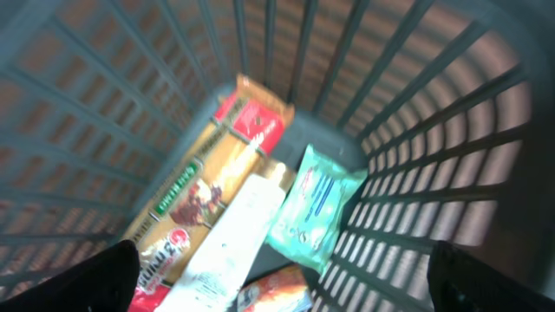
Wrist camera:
The green wipes pack seen at x=303, y=234, left of the hand or right of it? right
How far ahead, along the approach direction, is the green wipes pack seen at x=303, y=234 from the gripper fingers, in meters? Digits only. 0.182
